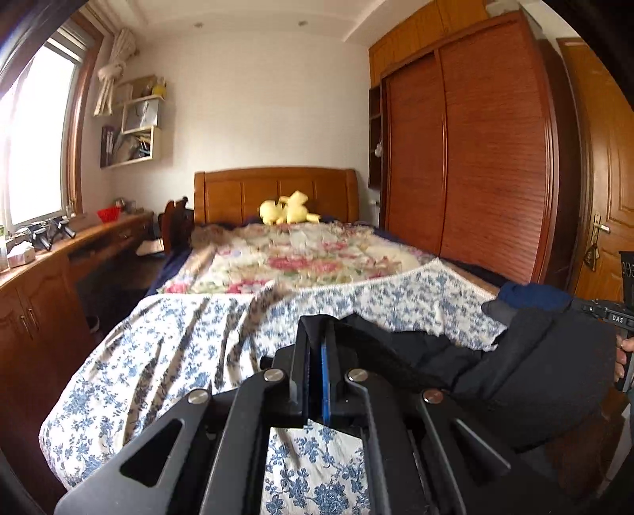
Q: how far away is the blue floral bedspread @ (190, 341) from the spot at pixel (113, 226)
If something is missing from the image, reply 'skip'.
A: approx. 124 cm
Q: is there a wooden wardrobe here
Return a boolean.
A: true
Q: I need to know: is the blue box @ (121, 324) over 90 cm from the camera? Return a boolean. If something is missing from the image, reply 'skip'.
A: skip
